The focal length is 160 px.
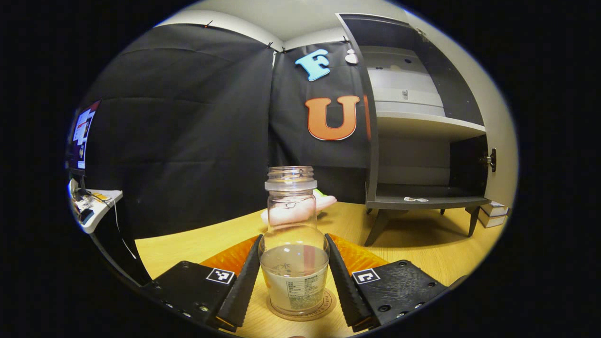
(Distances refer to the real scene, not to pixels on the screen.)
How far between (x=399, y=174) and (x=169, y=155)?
1.02 metres

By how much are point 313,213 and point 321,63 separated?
115.9 cm

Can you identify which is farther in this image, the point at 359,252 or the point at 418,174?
the point at 418,174

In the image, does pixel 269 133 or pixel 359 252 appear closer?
pixel 359 252

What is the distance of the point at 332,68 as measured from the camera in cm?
79.9

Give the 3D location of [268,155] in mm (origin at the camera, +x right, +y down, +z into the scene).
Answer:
(-207, -100, 968)

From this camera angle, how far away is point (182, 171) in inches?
23.31

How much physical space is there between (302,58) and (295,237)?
1.31 m

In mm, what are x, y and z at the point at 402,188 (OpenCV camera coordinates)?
(332, 70, 410)

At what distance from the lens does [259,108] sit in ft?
2.87

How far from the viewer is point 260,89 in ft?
2.83

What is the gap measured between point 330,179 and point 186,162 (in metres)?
0.76

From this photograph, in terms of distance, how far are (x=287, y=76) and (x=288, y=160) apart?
0.72 metres

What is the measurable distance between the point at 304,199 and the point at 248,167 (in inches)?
31.78

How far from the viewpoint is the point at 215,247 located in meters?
0.29

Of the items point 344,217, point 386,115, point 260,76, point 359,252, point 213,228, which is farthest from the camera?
point 260,76

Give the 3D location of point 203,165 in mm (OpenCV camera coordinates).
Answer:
(-502, -19, 669)

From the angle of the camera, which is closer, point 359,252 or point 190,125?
point 359,252

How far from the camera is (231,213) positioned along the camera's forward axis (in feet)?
2.58

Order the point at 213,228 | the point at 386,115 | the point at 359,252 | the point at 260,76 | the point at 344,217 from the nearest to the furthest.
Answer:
1. the point at 359,252
2. the point at 386,115
3. the point at 213,228
4. the point at 344,217
5. the point at 260,76

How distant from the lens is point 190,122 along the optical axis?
59.3 centimetres

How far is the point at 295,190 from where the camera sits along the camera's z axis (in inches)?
4.08

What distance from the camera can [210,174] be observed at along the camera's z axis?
2.296 ft
